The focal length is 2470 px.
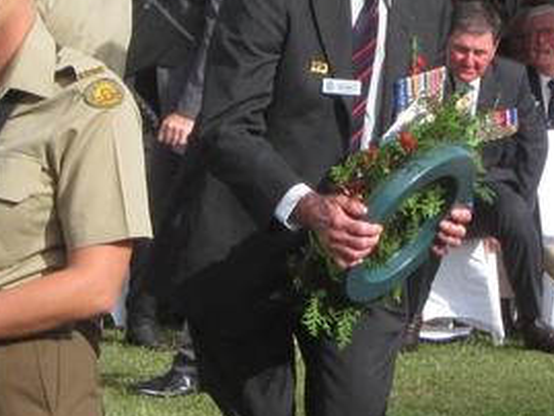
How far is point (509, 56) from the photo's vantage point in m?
11.6

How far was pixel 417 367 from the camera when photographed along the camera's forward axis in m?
10.1

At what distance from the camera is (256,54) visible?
5.52 m

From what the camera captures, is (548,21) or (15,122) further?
(548,21)

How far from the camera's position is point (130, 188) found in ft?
13.8

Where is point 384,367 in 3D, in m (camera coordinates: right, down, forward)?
(0.24, 0.36, 5.58)

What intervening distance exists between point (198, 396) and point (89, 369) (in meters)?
4.98

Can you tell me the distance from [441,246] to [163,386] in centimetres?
392

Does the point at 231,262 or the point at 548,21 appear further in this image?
the point at 548,21

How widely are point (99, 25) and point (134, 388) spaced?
4.07 meters

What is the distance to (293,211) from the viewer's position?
17.5 ft

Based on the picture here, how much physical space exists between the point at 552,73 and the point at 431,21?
5740 mm

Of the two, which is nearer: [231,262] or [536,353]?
[231,262]

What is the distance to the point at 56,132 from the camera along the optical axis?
4184 millimetres

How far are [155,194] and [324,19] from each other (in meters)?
3.77

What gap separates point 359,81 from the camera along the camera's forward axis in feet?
18.3

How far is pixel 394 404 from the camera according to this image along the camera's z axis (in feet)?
30.5

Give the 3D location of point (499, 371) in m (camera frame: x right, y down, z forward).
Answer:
(0.91, 0.67, 10.12)

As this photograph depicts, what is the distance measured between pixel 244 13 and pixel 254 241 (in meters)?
0.52

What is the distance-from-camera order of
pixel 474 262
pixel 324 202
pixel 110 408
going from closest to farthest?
pixel 324 202 < pixel 110 408 < pixel 474 262

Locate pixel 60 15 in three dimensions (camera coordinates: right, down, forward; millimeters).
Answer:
(-470, -419, 5364)

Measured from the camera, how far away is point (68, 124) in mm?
4192

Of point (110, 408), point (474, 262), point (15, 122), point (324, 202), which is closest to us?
point (15, 122)
